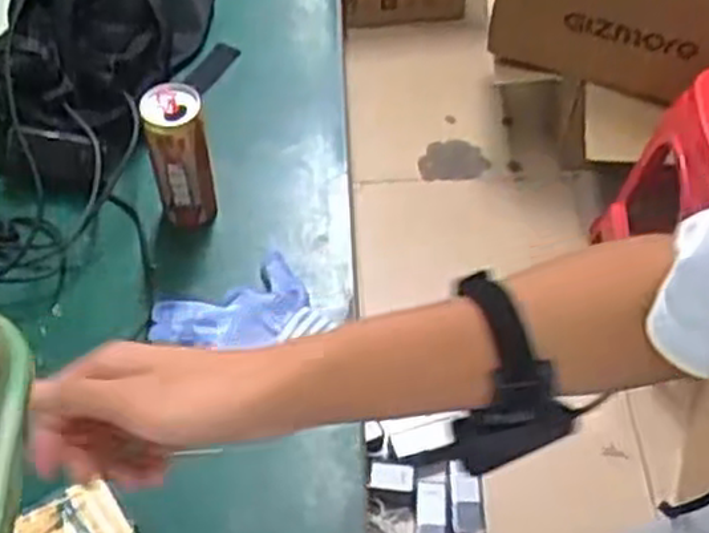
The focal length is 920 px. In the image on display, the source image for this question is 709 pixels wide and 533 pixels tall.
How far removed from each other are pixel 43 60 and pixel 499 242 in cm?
126.1

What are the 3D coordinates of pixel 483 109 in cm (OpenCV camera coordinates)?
(29.5, -35.7, 212.6)

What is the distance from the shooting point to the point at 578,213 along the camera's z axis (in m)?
2.064

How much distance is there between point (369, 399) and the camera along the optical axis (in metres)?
0.485

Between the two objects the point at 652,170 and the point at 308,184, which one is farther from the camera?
the point at 652,170

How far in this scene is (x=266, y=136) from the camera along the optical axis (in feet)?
3.306

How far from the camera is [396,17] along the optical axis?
227.1cm

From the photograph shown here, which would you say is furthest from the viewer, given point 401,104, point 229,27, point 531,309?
point 401,104

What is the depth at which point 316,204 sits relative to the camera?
37.85 inches

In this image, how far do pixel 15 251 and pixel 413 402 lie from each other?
1.802 feet

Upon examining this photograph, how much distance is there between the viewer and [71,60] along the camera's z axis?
3.217 feet

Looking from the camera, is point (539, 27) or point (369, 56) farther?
point (369, 56)

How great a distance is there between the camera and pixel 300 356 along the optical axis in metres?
0.477

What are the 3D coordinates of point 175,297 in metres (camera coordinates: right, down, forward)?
(-0.172, 0.029, 0.882)

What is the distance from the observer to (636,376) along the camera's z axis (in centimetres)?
50.9

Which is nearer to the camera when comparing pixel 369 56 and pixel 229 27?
pixel 229 27

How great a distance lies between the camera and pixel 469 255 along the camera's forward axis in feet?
6.644

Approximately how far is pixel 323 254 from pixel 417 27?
4.887 feet

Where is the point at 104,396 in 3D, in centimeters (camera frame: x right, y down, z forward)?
(-12.7, 6.6, 46.4)

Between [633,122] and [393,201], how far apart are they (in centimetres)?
51.7

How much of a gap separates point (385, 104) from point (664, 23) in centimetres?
64.5

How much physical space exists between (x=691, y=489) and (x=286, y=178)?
37.19 inches

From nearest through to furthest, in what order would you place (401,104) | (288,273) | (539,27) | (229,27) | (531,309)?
(531,309), (288,273), (229,27), (539,27), (401,104)
